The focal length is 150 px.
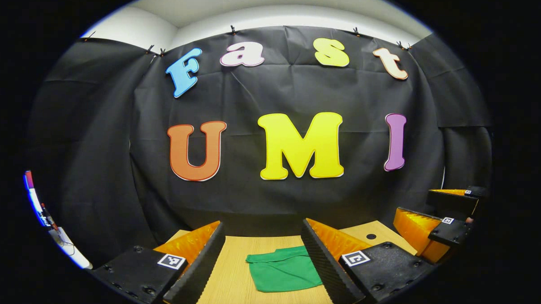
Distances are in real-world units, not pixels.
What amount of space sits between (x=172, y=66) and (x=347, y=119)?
587mm

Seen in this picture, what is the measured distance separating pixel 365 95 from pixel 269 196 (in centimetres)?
44.3

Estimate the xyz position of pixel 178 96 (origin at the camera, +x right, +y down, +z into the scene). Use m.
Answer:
(-0.269, -0.190, 0.331)

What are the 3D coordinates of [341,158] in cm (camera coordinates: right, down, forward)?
(19.3, 1.9, 35.5)

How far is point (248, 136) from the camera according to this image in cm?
34.8

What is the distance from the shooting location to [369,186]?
0.366m

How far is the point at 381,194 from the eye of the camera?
0.372 meters

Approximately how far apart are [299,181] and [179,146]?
34.3 cm

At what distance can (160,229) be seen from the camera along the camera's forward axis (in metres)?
0.347

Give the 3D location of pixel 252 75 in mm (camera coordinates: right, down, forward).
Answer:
(-47, -236, 335)

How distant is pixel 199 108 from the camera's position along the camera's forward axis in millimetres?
338

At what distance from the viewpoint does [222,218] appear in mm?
357

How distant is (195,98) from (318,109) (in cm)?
33.3

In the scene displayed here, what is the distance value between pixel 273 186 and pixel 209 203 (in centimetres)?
18.9

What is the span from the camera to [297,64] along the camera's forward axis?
13.17 inches

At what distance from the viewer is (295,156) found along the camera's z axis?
13.74 inches

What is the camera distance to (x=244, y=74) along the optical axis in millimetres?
334

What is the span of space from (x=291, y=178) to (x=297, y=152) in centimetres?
7.7
